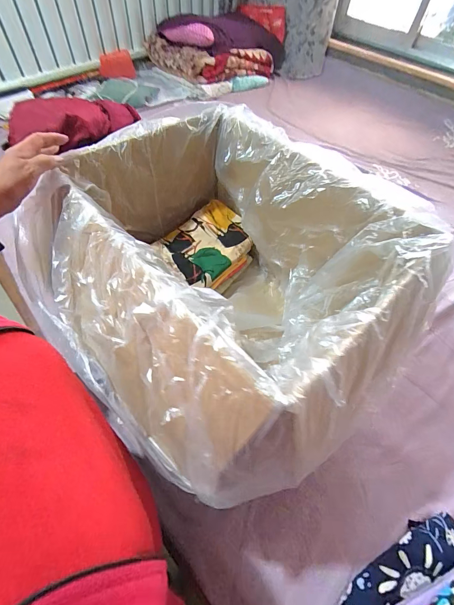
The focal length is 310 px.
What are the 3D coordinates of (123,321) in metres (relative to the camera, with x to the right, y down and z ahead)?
(-0.140, 0.023, 0.425)

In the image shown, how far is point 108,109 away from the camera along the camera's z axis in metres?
1.069

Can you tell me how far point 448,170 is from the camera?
131.0 centimetres

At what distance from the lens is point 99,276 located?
0.452 m

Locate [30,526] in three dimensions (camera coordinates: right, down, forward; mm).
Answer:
(-122, 138, 206)

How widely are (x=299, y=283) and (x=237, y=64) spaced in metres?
1.446

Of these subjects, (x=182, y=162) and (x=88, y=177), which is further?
(x=182, y=162)

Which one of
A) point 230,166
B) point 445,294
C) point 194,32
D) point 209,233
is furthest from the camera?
point 194,32

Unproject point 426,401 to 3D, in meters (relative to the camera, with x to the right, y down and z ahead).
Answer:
(0.435, 0.211, 0.699)

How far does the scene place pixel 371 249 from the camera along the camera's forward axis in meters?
0.484

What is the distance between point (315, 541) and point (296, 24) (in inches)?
91.47

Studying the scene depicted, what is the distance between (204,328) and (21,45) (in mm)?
1684

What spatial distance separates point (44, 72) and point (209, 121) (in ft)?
4.138

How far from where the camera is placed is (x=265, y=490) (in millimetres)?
411

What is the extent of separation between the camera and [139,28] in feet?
4.979

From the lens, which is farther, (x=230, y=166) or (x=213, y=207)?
(x=213, y=207)

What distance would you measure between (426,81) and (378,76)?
0.766 ft

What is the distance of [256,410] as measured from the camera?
325 mm

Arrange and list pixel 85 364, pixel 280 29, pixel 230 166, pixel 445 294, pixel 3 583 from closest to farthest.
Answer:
1. pixel 3 583
2. pixel 85 364
3. pixel 230 166
4. pixel 445 294
5. pixel 280 29

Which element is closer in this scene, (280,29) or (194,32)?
(194,32)

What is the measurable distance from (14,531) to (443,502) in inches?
27.54

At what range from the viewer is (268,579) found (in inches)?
20.65

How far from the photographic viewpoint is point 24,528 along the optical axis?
202mm
